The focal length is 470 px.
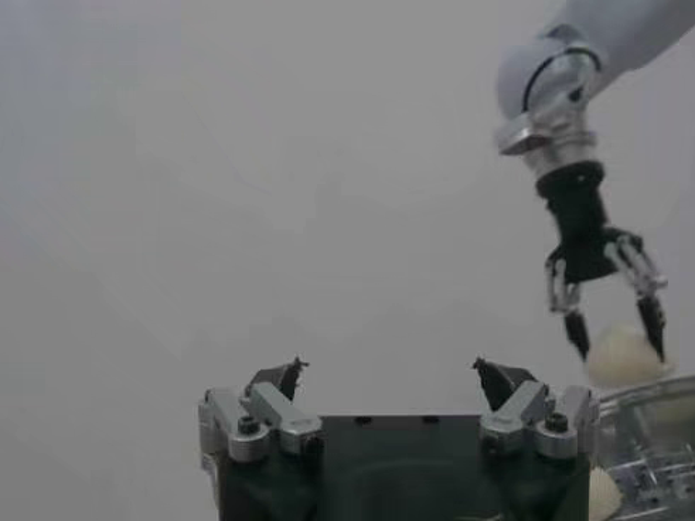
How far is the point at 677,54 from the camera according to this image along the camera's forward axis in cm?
90.3

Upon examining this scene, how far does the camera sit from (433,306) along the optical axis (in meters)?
0.74

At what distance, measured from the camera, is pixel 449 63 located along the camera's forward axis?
2.677 ft

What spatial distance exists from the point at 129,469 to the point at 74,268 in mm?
306

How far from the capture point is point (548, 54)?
0.43 m

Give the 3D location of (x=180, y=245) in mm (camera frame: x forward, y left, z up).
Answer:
(729, 257, 23)

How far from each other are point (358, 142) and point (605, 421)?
537mm

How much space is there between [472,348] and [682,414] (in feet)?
1.02

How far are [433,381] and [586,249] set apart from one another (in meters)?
0.36

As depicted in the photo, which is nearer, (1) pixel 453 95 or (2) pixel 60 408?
(2) pixel 60 408

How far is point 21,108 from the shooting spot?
73.1cm

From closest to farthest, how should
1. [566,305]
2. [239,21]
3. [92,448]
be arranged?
[566,305] → [92,448] → [239,21]

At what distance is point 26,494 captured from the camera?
2.164ft

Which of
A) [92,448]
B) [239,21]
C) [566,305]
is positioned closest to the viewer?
[566,305]

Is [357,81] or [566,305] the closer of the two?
[566,305]

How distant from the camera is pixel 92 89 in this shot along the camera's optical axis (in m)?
0.74

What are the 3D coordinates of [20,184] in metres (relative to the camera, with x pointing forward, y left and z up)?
(0.719, 0.495, 0.114)

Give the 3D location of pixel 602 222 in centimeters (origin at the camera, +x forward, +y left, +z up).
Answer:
(42.8, -24.0, 3.5)

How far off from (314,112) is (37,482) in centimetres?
68.5

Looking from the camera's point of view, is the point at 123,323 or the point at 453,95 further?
the point at 453,95

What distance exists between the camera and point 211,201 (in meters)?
0.74

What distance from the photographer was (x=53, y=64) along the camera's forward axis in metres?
0.74

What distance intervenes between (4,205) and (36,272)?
0.11 m
